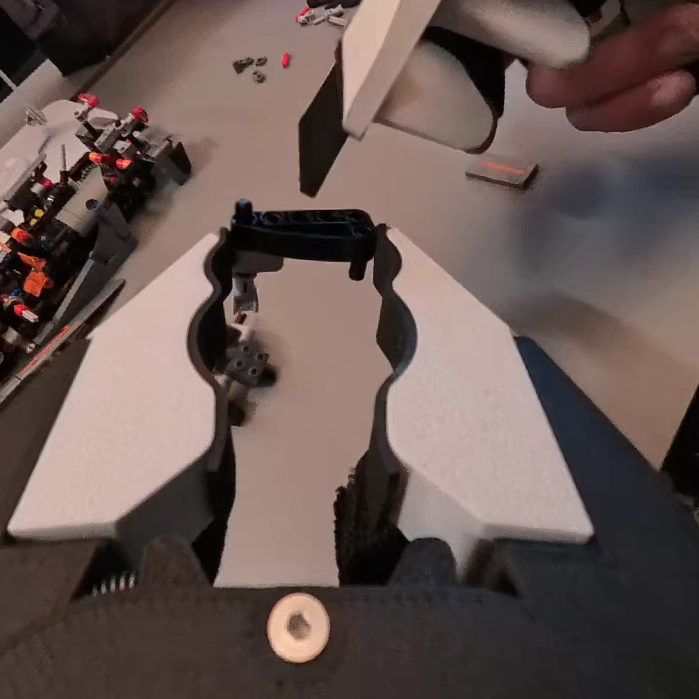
Comparing the point at column 265, row 246 with the point at column 284, row 141, the nearer to the camera is the point at column 265, row 246.
Comparing the point at column 501, row 294 with the point at column 24, row 334, the nearer to the camera is the point at column 501, row 294.
Comparing the point at column 247, row 253 with the point at column 525, row 427, the nearer to the camera is the point at column 525, row 427.
In camera coordinates, the point at column 594, row 224 has a depth of 229 mm.
